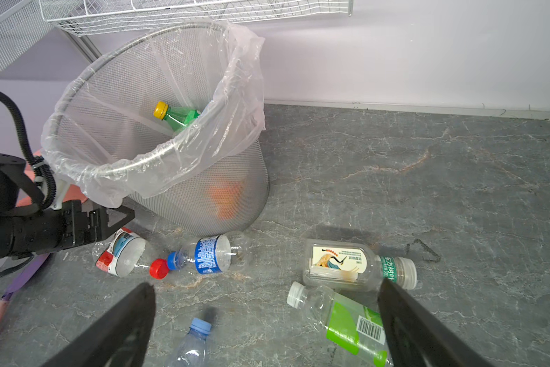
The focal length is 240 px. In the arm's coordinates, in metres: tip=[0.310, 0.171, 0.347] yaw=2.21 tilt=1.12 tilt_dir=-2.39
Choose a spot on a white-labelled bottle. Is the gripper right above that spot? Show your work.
White-labelled bottle: at (345, 264)
Spot straight below the gripper: (312, 333)
Offset right in the picture ≈ 0.060 m
Offset up in the picture ≈ 0.075 m
Picture right, in the arm's axes = (cos(yaw), sin(yaw)) = (cos(2.21), sin(2.21)) = (-0.597, 0.803)
Picture up, in the arm's axes = (-sin(yaw), cos(yaw)) = (-0.803, -0.597)
Move = offset right · picture right + offset up · picture up = 0.060 · (-0.597, 0.803) + 0.075 · (-0.803, -0.597) = (-0.096, 0.003) m
Target = tip + move = (0.310, 0.171) + (-0.096, 0.003) = (0.214, 0.174) m
Distance to move = √((-0.096)² + 0.003²) = 0.096 m
Lined up (within 0.02 m)? 0.096 ≥ 0.02, so no
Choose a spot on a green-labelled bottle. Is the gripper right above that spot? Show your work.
Green-labelled bottle: at (345, 317)
Spot straight below the gripper: (312, 333)
Offset right in the picture ≈ 0.048 m
Offset up in the picture ≈ 0.014 m
Picture right, in the arm's axes = (cos(yaw), sin(yaw)) = (cos(2.21), sin(2.21)) = (-0.597, 0.803)
Picture up, in the arm's axes = (-sin(yaw), cos(yaw)) = (-0.803, -0.597)
Move = offset right · picture right + offset up · picture up = 0.048 · (-0.597, 0.803) + 0.014 · (-0.803, -0.597) = (-0.040, 0.030) m
Target = tip + move = (0.310, 0.171) + (-0.040, 0.030) = (0.270, 0.201) m
Distance to move = √((-0.040)² + 0.030²) = 0.050 m
Lined up (within 0.02 m)? 0.050 ≥ 0.02, so no
